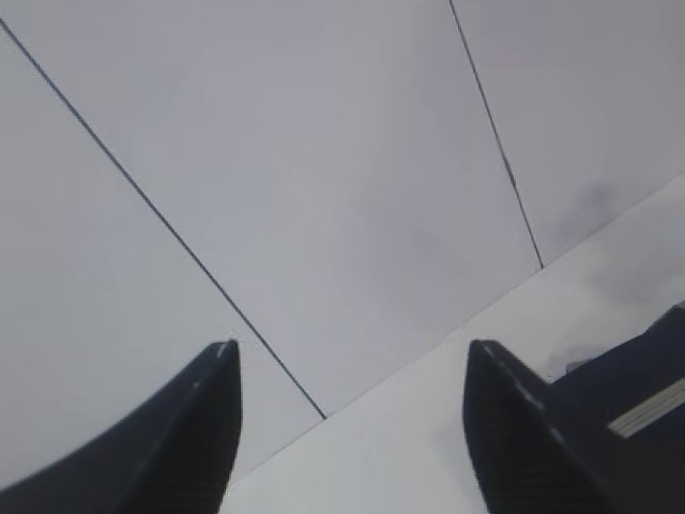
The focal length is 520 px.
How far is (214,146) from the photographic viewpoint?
55.8cm

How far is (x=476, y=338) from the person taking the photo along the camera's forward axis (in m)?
0.760

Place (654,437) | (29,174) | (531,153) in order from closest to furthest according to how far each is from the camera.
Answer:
(654,437)
(29,174)
(531,153)

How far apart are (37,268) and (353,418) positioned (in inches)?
17.67

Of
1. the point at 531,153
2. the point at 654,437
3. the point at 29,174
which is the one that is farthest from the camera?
the point at 531,153

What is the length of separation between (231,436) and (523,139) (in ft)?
2.185

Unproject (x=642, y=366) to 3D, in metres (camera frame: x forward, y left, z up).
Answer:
(0.367, -0.207, -0.088)

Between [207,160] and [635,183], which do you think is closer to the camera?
[207,160]

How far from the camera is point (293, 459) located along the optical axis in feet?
2.448

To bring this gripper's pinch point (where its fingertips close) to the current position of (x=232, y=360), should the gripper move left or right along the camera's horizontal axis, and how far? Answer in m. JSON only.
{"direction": "left", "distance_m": 0.025}

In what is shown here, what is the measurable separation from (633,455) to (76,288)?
1.941ft

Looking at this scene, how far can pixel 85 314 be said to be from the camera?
582mm

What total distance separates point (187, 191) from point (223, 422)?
492 millimetres

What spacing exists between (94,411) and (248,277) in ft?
0.794

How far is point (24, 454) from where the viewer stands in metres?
0.625

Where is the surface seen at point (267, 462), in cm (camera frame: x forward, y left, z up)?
(76.3, 10.9, -32.0)

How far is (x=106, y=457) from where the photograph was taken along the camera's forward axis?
0.073m

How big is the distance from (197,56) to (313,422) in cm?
51.7

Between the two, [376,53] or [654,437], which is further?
[376,53]

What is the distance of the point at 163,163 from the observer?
54.7 cm

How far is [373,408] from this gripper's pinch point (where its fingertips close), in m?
0.663

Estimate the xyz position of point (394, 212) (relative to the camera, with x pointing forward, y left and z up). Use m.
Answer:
(0.670, -0.066, 0.035)

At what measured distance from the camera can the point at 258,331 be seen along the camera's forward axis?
0.670 metres

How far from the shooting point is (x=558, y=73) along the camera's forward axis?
67.5 cm

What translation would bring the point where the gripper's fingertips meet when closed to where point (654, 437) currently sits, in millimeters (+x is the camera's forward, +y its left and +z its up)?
(202, -187, -88)

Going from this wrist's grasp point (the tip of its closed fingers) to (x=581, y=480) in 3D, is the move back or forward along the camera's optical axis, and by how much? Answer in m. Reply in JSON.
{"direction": "back", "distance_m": 0.053}

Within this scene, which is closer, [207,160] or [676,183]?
[207,160]
